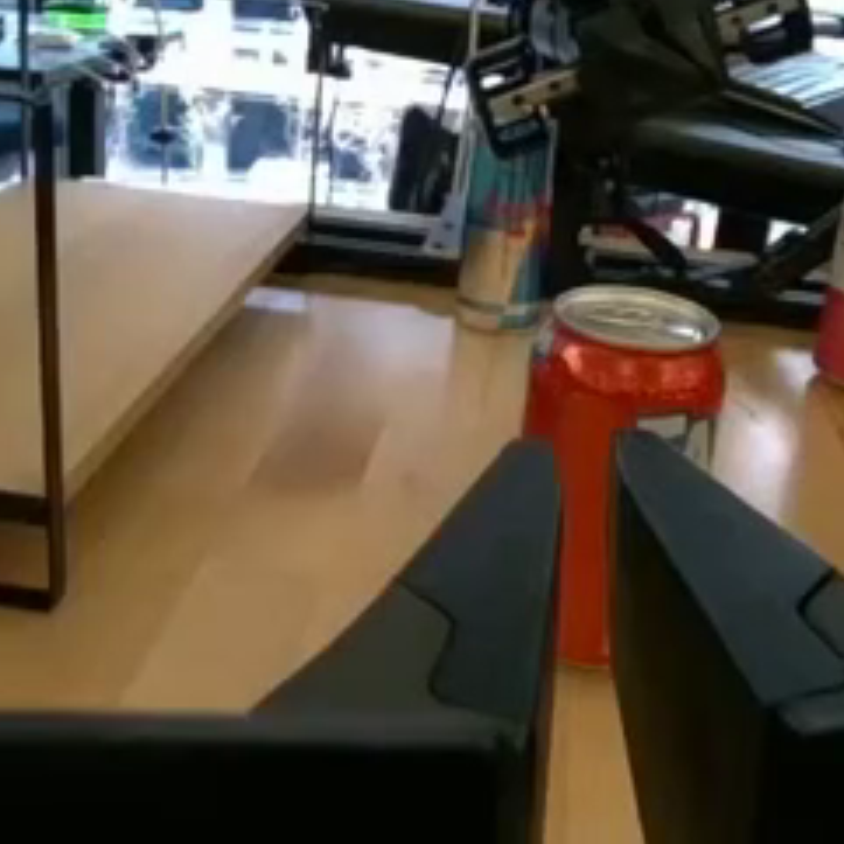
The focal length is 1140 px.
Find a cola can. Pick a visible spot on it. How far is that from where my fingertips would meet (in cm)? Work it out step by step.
Where the fingertips would meet: at (556, 484), depth ~ 11.0 cm
Cola can: at (625, 372), depth ~ 35.3 cm
Forward = object depth - fingertip depth = 35.3 - 11.0 = 24.3 cm
Right of the fingertips ~ 4.4 cm
Down from the fingertips ~ 0.8 cm
Total distance = sqrt(forward**2 + right**2 + down**2) = sqrt(24.3**2 + 4.4**2 + 0.8**2) = 24.7 cm
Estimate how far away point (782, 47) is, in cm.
60.0
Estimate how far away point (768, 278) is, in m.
0.749
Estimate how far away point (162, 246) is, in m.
0.647
